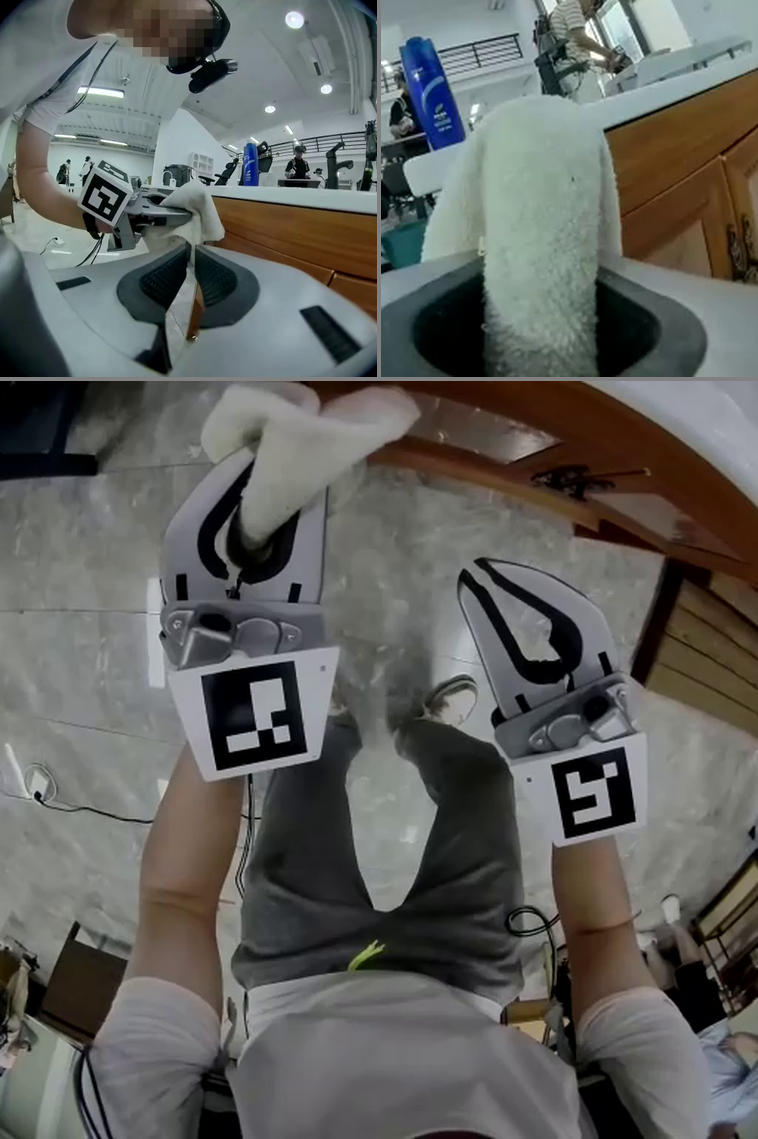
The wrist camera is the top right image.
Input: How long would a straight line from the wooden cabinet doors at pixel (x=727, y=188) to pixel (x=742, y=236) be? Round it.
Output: 7 centimeters.
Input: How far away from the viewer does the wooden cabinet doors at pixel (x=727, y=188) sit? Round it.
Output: 29 centimeters.
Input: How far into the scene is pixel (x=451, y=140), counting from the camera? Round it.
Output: 30 centimeters.
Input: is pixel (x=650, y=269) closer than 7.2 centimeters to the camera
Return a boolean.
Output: False
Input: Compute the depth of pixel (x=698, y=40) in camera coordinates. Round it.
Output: 256 centimeters.
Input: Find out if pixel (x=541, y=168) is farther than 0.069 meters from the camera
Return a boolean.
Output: True
